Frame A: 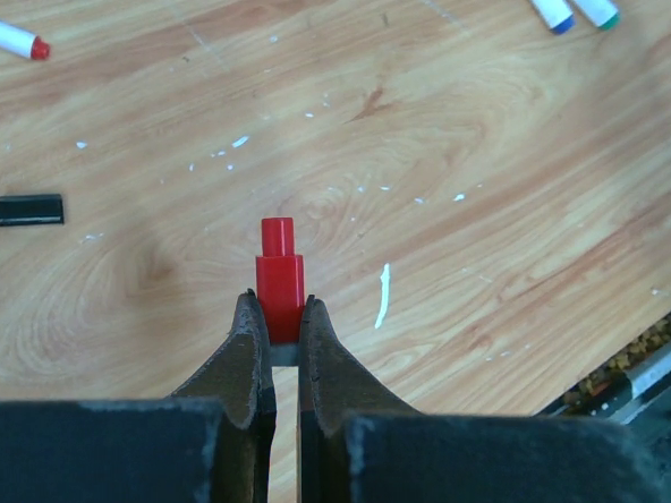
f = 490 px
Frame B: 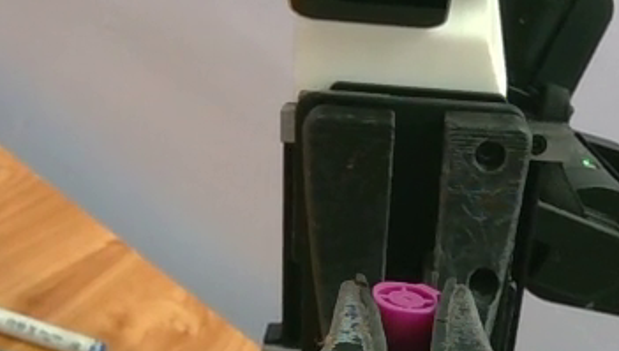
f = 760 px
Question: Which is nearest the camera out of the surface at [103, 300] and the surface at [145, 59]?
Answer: the surface at [103, 300]

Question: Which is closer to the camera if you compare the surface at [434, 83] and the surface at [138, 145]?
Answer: the surface at [434, 83]

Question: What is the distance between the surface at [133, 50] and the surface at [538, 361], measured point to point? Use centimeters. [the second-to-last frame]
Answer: 27.6cm

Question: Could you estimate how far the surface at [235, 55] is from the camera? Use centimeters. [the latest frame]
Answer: 71.9cm

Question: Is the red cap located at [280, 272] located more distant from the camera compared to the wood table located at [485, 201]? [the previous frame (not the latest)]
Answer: nope

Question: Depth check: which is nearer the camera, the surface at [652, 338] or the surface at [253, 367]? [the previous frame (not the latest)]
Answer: the surface at [253, 367]

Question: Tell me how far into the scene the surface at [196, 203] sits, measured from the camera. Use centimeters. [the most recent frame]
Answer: 75.4cm

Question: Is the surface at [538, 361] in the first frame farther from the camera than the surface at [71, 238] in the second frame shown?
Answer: nope

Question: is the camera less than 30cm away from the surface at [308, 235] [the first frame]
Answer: yep

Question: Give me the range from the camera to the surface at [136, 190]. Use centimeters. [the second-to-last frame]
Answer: 21.0cm

